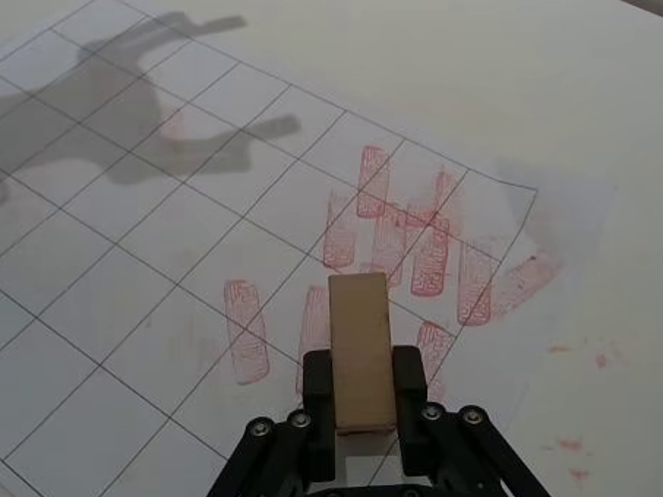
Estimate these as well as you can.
What is the true 3D distance from the point at (482, 279) to the point at (179, 258) (cm)?

11.2 centimeters.

Next, the distance between the point at (284, 310) and the point at (625, 456). I need it in cm.

11.9 centimeters.

Estimate the distance between the camera and the point at (221, 445). I need it in cm.

19.0 centimeters.

Please tell me the depth of the point at (625, 456) as seen from the camera. I need it in cm.

17.7 centimeters.

Say the depth of the point at (555, 249). I need it in cm.

20.8 centimeters.

How far apart are the point at (398, 265) and the point at (221, 445) in real space, point to point (cm)?

8.5 centimeters.

